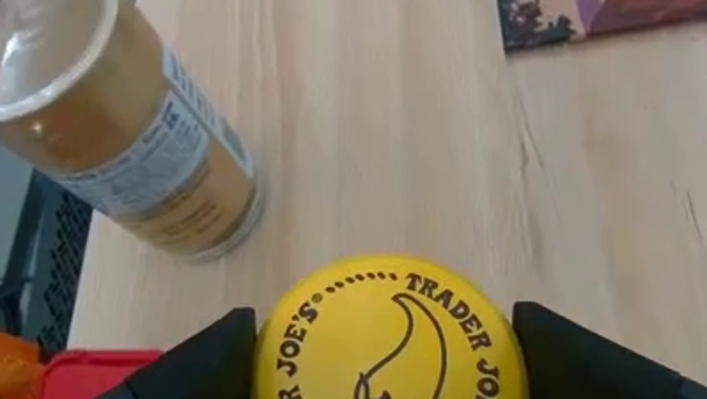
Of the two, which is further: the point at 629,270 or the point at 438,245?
the point at 629,270

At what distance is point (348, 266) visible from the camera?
10.8 cm

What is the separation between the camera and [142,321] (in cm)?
23.7

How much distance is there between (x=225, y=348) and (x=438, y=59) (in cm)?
20.3

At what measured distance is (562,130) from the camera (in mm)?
391

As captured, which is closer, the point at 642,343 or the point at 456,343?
the point at 456,343

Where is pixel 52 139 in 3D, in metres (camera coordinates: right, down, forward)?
(-0.083, -0.017, 0.157)

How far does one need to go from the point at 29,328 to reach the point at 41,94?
600mm

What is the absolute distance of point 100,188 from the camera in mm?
180

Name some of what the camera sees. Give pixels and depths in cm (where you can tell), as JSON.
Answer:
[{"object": "red tin", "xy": [107, 380]}, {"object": "yellow-lidded jar", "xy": [388, 387], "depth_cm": 9.3}]

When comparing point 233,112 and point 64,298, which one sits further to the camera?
point 64,298

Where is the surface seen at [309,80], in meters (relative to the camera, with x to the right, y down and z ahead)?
(-0.021, -0.055, 0.272)

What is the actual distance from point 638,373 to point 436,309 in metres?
0.04

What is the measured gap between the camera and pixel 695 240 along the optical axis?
0.34m

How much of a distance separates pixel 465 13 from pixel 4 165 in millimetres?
1670

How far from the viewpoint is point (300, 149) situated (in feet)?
0.84

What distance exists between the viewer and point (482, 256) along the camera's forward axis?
8.43 inches

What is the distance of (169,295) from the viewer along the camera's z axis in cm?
23.9
